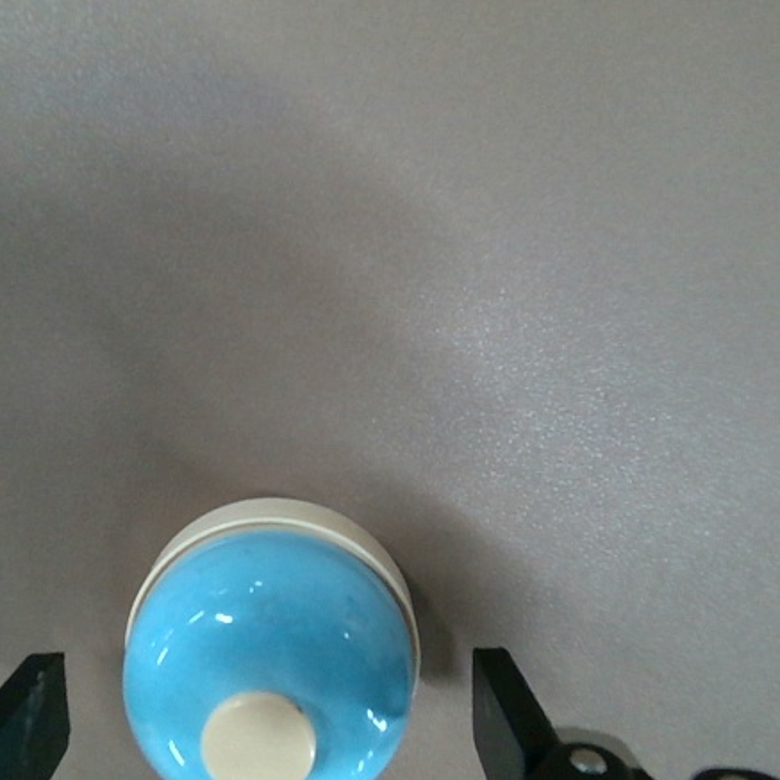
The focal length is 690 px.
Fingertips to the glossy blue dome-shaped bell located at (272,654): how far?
Roughly 1.8 inches
